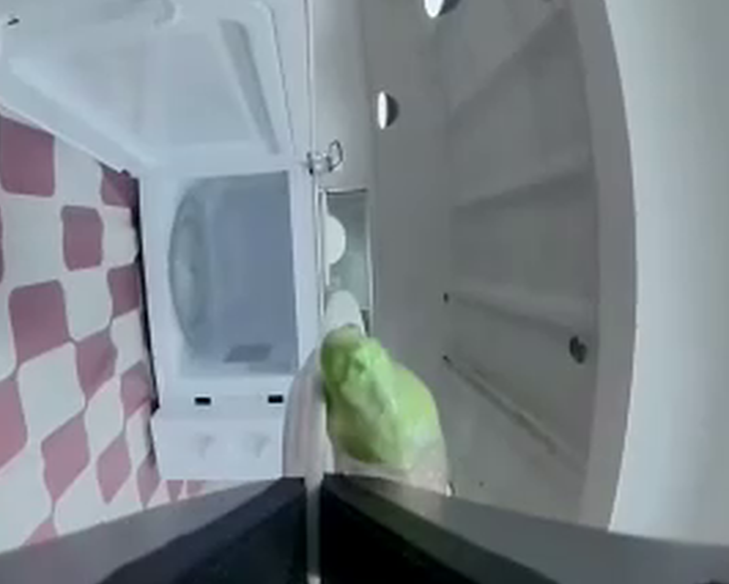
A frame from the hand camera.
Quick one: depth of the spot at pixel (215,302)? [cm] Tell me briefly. 53.9 cm.
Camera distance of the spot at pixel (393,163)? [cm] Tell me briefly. 532.4 cm.
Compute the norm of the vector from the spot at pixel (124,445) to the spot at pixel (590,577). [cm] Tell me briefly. Around 53.8 cm, point to point.
